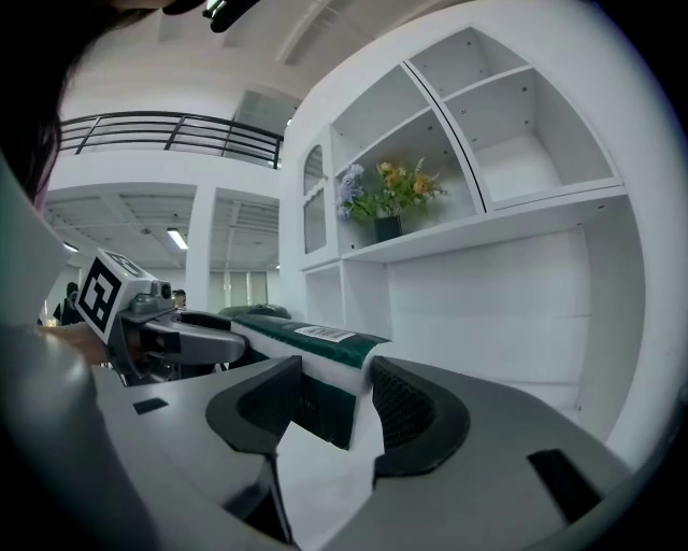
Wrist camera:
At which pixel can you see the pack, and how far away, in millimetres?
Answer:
(x=306, y=337), 112 mm
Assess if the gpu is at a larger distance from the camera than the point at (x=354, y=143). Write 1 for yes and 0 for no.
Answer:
I'd need a view that shows the gpu, and this one doesn't.
